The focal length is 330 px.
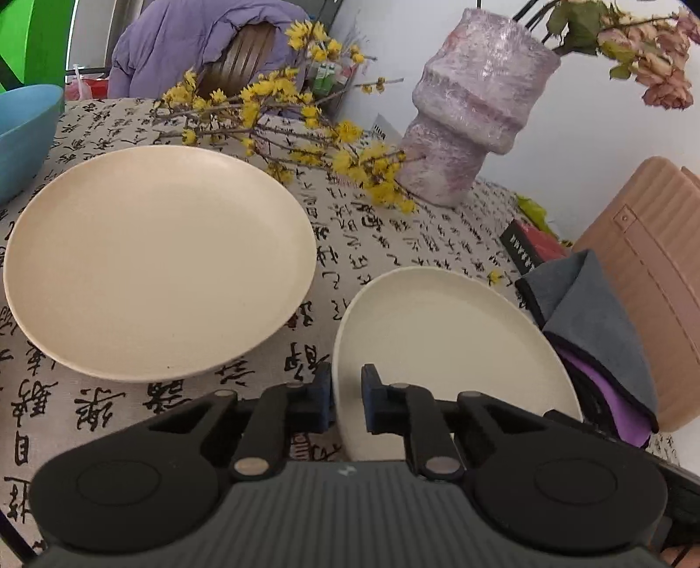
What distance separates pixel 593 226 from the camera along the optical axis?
347mm

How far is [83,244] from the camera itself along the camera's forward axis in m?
0.16

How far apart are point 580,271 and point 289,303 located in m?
0.31

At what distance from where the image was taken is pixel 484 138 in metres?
0.30

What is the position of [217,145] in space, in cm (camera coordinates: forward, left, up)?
(29.5, 13.5, 15.1)

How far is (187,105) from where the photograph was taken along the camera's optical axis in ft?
0.82

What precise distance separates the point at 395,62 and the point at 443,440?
1537 millimetres

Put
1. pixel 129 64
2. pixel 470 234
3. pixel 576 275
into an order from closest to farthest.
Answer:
pixel 576 275 < pixel 470 234 < pixel 129 64

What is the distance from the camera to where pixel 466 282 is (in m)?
0.23

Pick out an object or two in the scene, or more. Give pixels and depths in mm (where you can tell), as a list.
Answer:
- wrapped purple vase (468, 109): 287 mm
- blue bowl (24, 136)
- larger cream plate (158, 258): 179 mm
- small cream plate (451, 350): 215 mm

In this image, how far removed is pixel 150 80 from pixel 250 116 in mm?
692

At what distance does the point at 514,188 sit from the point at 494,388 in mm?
596

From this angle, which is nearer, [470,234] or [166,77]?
[470,234]

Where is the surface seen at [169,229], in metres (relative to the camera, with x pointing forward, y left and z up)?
(0.198, 0.123, 0.042)

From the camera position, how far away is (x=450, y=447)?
2.57 inches

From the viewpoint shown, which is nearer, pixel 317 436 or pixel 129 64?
pixel 317 436

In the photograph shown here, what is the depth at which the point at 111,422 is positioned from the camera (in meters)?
0.11

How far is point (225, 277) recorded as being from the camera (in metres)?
0.19
